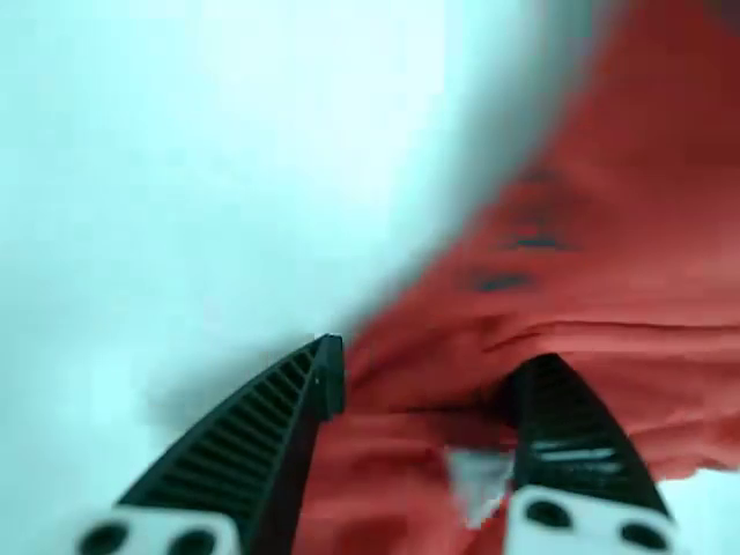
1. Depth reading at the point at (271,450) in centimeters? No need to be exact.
I'd estimate 9 cm.
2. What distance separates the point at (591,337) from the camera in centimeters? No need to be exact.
The depth is 12 cm.
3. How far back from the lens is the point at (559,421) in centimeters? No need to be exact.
It's roughly 10 cm from the lens.
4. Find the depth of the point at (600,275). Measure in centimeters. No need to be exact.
11 cm from the camera.
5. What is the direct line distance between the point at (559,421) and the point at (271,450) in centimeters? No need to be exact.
It comes to 5 cm.
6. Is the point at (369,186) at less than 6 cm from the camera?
no
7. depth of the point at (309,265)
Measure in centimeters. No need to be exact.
Depth: 13 cm.
